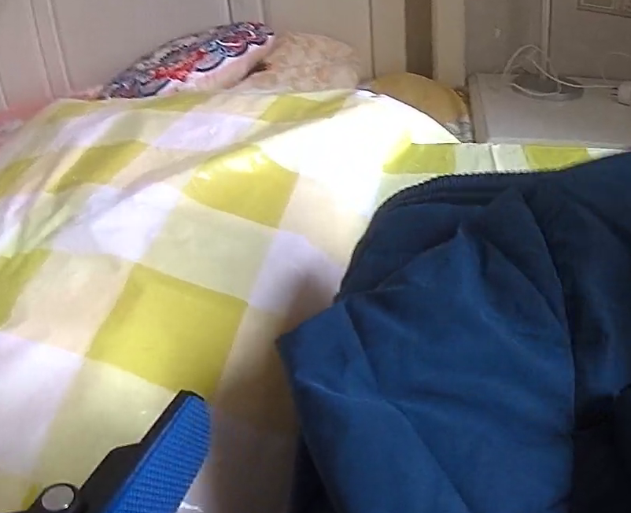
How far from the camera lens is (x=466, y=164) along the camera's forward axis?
0.353 m

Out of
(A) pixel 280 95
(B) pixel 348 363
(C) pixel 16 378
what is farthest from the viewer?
(A) pixel 280 95

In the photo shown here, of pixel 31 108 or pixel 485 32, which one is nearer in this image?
pixel 485 32

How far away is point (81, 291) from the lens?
20.4 cm

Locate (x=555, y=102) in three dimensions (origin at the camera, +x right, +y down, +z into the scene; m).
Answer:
(0.446, -0.298, 0.806)

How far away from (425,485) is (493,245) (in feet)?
0.231

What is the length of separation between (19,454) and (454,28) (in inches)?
40.19

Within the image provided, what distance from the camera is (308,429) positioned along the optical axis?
0.104m

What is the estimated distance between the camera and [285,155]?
11.98 inches

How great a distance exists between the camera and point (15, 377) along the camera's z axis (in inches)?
6.68

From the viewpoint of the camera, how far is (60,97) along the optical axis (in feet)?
3.992

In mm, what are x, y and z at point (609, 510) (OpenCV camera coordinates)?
(62, 57, 81)

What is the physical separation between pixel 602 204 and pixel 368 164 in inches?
8.93

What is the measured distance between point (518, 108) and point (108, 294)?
809 millimetres

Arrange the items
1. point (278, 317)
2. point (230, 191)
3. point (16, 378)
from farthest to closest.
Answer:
point (230, 191), point (278, 317), point (16, 378)

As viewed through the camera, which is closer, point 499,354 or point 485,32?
point 499,354

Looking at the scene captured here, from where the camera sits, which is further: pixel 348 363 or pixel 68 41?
pixel 68 41

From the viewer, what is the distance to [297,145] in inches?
12.24

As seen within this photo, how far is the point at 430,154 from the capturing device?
1.215ft

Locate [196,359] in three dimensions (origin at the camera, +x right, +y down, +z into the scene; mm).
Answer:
(-50, 41, 191)

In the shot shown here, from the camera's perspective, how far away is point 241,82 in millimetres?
803

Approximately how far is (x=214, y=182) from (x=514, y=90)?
80.0cm

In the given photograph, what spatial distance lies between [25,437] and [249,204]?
0.560 feet
